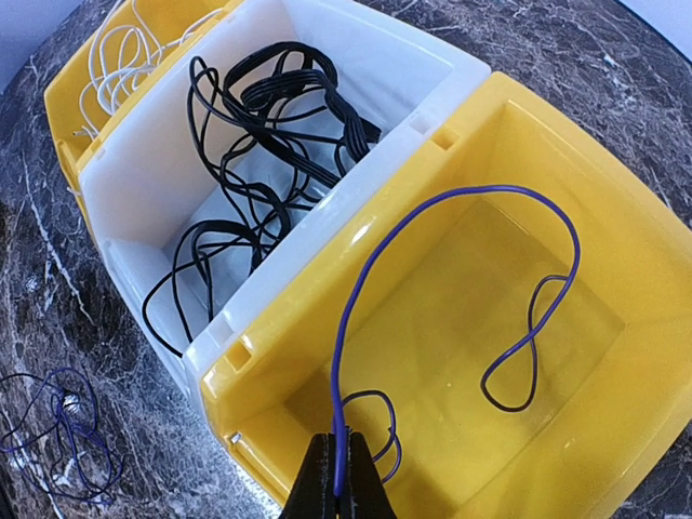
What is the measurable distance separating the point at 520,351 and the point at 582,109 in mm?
144

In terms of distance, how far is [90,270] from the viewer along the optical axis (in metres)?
0.234

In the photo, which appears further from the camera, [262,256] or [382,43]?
[262,256]

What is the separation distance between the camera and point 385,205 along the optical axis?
4.07 inches

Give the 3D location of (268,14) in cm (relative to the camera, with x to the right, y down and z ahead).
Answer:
(-3.2, -11.9, 15.0)

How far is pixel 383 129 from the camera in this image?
0.190 meters

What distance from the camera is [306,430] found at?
0.167 meters

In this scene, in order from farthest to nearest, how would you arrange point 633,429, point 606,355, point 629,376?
point 606,355
point 629,376
point 633,429

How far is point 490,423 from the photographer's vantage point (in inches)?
5.85

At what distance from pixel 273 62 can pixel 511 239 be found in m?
0.150

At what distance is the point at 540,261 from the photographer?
158 mm

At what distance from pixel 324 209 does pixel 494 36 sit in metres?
0.190

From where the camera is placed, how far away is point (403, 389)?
16.2 centimetres

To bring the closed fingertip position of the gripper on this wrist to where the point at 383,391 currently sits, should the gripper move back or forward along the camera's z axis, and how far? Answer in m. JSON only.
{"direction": "forward", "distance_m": 0.071}

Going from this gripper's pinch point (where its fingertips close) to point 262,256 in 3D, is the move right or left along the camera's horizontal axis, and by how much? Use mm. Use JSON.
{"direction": "left", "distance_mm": 39}

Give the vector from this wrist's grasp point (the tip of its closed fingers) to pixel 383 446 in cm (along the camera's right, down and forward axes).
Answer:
(2.2, 3.5, 6.5)

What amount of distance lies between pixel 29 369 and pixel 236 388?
0.893ft

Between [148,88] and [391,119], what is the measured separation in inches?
4.83

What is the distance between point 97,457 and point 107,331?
94mm

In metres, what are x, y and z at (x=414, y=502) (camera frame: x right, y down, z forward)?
(0.037, 0.115, 0.148)

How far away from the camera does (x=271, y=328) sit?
0.339 feet

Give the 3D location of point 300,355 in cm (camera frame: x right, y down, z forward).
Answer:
(-1.3, 3.4, 12.9)

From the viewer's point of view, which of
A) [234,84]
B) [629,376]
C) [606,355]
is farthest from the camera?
[234,84]

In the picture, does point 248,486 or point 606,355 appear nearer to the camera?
point 606,355

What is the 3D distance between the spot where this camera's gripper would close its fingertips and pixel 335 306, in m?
0.044

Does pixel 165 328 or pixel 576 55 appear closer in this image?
pixel 165 328

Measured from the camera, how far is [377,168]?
0.352ft
